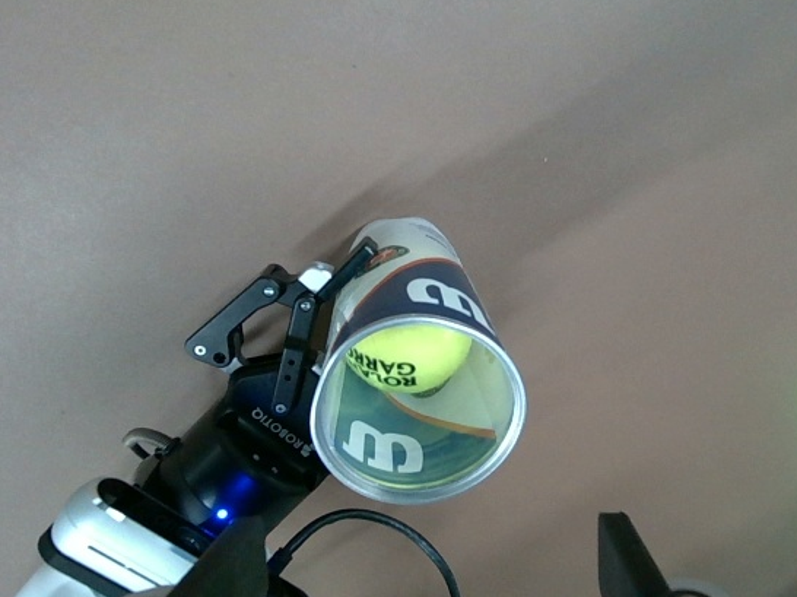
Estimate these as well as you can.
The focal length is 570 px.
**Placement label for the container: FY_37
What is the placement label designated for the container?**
The placement label for the container is FY_37.

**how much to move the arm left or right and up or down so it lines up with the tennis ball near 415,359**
Shift 1.2 centimetres to the left and 3.2 centimetres up.

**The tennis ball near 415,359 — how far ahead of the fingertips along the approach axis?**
8.8 centimetres more.

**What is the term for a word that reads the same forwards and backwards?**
A palindrome

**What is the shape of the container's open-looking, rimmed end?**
Circular

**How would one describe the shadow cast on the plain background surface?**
Soft and diffuse

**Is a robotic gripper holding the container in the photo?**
Yes, a robotic gripper is holding the container.

